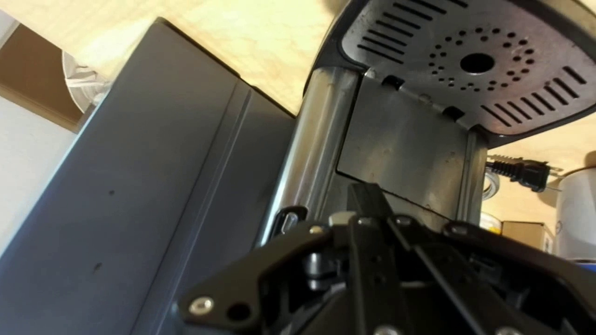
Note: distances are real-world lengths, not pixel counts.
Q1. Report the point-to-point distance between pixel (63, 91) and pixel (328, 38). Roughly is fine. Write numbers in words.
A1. One hundred four centimetres.

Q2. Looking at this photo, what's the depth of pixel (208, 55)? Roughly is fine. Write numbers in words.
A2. Thirty-two centimetres.

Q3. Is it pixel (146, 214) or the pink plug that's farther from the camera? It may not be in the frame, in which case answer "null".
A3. null

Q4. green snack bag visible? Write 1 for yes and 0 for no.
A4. 0

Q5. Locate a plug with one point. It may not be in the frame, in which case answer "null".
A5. (521, 171)

